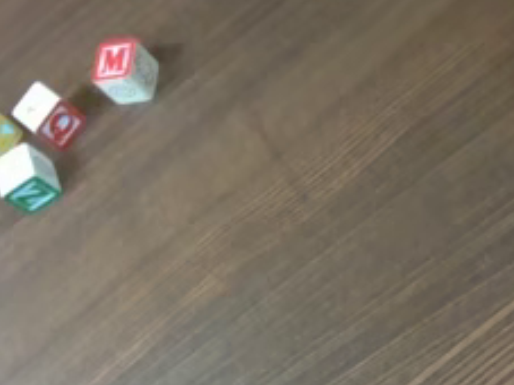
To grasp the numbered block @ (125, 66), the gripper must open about 0.041 meters.
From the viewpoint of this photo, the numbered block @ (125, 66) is 0.484 meters away.
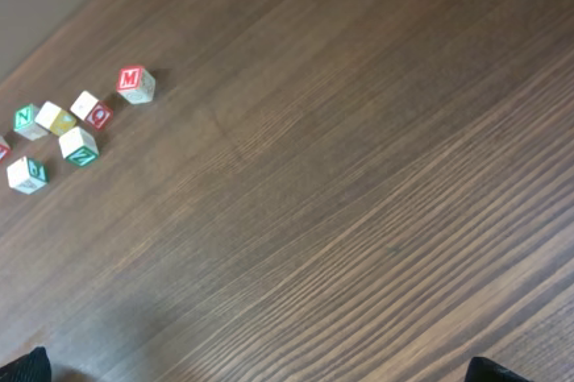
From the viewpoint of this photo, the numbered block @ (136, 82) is 0.484 meters away.
